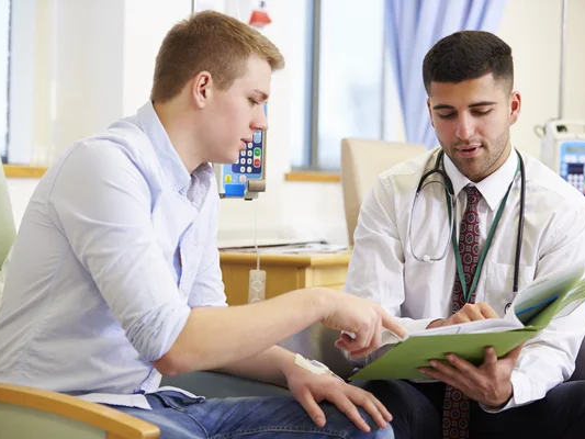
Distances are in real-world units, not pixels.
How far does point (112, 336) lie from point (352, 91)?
3.06 m

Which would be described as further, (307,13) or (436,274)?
(307,13)

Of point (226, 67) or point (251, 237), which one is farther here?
point (251, 237)

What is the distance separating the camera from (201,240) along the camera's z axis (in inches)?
60.4

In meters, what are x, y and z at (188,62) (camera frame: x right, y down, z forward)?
(-0.17, -0.26, 1.40)

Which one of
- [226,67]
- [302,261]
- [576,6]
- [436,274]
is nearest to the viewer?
[226,67]

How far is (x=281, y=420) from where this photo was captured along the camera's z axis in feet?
4.65

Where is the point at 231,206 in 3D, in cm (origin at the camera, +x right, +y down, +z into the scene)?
(-22, -5, 302)

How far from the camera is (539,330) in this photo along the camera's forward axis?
1.29 metres

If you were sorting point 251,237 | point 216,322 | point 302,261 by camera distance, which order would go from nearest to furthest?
point 216,322
point 302,261
point 251,237

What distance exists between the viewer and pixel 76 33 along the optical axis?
8.76 ft

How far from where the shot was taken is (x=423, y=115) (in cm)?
370

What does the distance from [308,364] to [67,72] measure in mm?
1551

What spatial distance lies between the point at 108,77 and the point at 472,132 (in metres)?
1.28

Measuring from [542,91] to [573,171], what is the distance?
941 mm

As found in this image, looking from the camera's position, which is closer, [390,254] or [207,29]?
[207,29]

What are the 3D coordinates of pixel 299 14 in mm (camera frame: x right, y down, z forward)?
(30, -931, 3820)

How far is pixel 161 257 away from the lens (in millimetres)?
1193

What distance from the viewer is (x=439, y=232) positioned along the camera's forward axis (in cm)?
186

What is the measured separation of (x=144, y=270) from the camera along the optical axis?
1.15 metres

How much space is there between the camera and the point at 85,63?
104 inches

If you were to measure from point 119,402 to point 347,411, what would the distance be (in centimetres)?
37

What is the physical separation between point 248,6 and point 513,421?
182 cm
